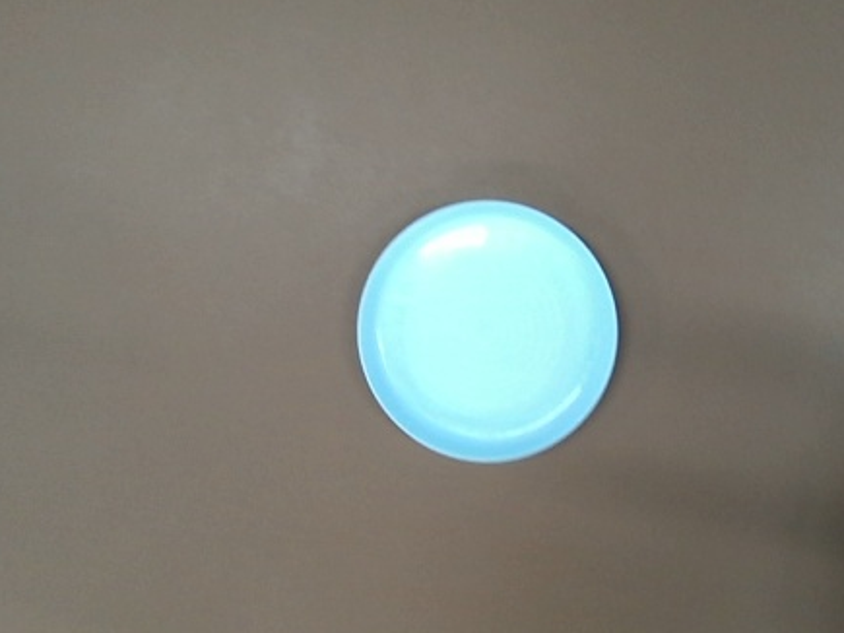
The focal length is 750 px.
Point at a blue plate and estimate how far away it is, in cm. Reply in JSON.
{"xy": [487, 333], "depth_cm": 54.7}
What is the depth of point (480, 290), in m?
0.541
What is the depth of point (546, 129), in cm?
51.9
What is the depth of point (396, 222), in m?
0.548
